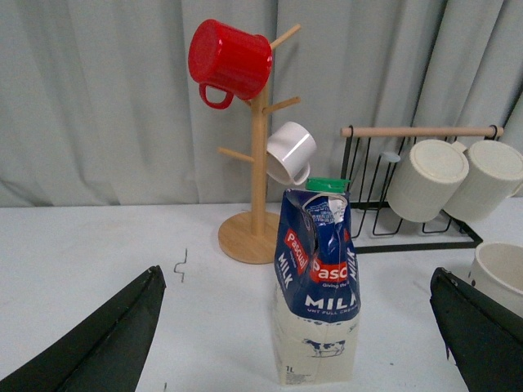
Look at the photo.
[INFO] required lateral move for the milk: Right
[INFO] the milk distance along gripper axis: 9.6 cm
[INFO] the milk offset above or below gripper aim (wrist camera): Down by 10.1 cm
